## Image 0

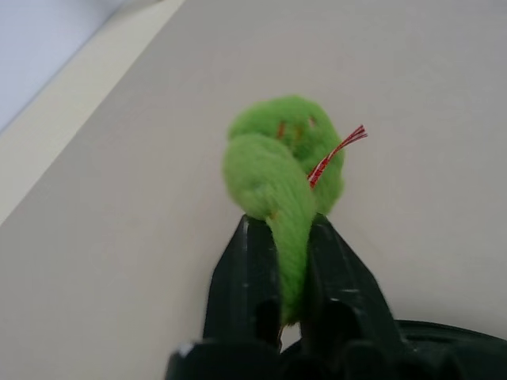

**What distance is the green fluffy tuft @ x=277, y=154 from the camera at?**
8.5 cm.

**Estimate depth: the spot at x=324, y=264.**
6.5 cm.

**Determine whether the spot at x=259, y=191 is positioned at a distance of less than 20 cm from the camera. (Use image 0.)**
Yes.

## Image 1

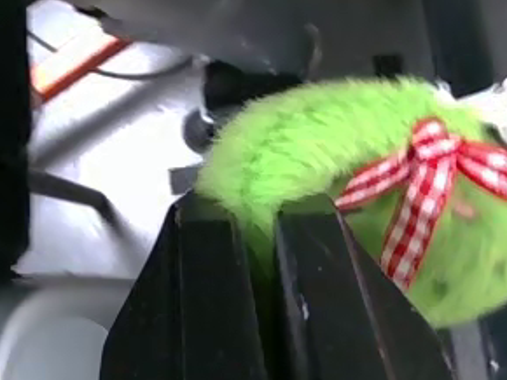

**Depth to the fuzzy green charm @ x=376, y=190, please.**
10.4 cm.

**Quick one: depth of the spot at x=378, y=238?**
10.6 cm.

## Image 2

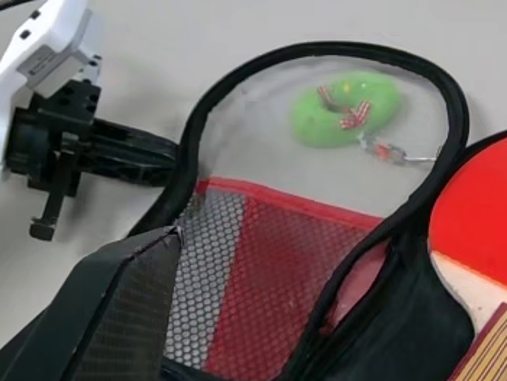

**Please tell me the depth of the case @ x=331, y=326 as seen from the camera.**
26.8 cm.

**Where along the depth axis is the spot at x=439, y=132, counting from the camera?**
35.9 cm.

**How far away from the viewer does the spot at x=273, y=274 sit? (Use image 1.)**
8.3 cm.

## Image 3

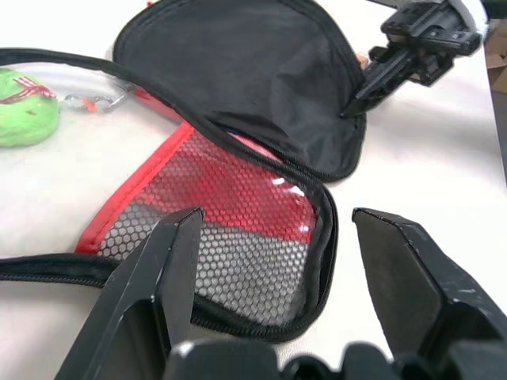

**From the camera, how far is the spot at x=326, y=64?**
28.5 cm.

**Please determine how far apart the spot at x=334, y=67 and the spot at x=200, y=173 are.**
17.4 cm.

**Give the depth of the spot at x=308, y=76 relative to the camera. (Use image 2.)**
42.6 cm.

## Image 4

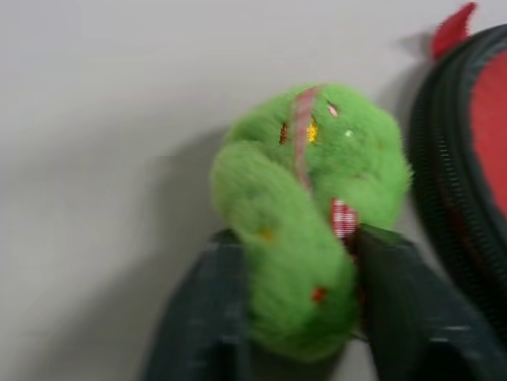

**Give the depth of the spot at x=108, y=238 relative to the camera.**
10.4 cm.

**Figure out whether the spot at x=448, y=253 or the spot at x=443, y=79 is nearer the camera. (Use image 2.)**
The spot at x=448, y=253.

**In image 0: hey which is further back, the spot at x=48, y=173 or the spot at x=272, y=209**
The spot at x=48, y=173.

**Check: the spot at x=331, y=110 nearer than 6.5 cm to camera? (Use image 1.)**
No.

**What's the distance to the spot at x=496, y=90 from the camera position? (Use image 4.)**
14.4 cm.

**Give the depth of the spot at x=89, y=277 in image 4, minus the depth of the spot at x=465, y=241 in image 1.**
-2.4 cm.

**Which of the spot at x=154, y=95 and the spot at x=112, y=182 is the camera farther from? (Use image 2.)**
The spot at x=154, y=95.

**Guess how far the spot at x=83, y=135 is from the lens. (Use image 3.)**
20.7 cm.

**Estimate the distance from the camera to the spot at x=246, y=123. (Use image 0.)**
9.3 cm.

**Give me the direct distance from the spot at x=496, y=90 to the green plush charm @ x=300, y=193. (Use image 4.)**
10.4 cm.

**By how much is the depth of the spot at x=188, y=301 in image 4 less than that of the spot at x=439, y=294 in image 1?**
5.2 cm.

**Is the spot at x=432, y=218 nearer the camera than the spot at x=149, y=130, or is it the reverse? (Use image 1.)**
The spot at x=432, y=218.

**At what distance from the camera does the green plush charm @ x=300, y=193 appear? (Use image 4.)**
9.1 cm.

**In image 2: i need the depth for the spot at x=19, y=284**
32.9 cm.

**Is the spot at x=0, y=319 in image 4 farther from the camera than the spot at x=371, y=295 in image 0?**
Yes.

